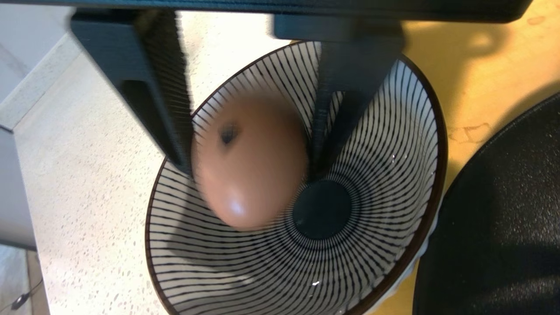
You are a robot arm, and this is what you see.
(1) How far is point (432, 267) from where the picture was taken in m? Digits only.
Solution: 0.089
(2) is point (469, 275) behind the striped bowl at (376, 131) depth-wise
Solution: Nope.
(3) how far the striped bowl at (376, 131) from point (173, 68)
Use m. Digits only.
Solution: 0.081
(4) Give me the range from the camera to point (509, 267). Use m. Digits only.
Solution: 0.079
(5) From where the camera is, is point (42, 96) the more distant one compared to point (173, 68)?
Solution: Yep.
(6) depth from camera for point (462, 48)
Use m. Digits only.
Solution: 0.149
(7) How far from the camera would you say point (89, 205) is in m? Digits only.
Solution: 0.279
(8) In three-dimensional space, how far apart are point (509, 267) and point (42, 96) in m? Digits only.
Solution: 0.836
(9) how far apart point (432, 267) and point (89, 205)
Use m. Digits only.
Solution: 0.307
